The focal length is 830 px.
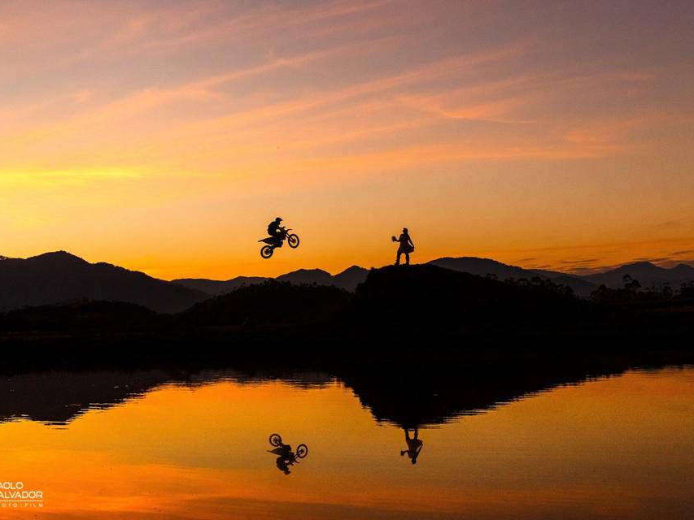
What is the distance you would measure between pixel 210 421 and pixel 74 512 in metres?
11.7

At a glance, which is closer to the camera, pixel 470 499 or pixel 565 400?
pixel 470 499

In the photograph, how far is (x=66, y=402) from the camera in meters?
34.5

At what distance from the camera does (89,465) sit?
68.8 feet

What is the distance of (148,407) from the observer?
3198 centimetres

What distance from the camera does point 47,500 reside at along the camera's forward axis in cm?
1727

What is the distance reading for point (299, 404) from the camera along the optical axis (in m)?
31.2

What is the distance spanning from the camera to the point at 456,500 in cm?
1605

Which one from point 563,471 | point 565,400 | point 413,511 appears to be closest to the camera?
point 413,511

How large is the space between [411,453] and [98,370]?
3298 cm

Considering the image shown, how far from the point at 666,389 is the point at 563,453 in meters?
13.3

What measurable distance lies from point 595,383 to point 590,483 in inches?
685

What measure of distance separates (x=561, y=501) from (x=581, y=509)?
608mm

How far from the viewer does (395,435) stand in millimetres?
23728

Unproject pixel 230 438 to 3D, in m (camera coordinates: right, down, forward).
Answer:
(-3.44, 5.28, 24.45)

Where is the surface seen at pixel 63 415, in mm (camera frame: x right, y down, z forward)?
(-10416, 5733, 30387)

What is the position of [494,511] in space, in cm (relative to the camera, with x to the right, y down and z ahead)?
(270, 462, 1521)

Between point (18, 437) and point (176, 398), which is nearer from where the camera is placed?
point (18, 437)

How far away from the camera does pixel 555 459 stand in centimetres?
1986

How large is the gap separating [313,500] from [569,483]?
5.36 meters

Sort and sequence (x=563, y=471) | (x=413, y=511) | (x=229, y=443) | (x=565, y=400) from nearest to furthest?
(x=413, y=511)
(x=563, y=471)
(x=229, y=443)
(x=565, y=400)

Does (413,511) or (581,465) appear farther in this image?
(581,465)

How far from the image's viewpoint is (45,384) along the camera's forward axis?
4178 centimetres
